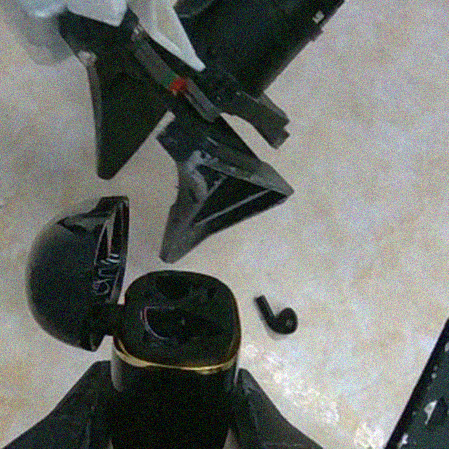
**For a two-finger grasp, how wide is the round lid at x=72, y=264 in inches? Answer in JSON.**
{"value_in": 0.7}

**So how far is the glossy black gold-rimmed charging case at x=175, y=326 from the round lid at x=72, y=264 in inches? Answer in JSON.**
{"value_in": 0.9}

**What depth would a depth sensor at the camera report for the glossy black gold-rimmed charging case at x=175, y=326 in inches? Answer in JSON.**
{"value_in": 4.2}

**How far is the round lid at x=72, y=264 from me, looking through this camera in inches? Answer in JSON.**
{"value_in": 4.4}

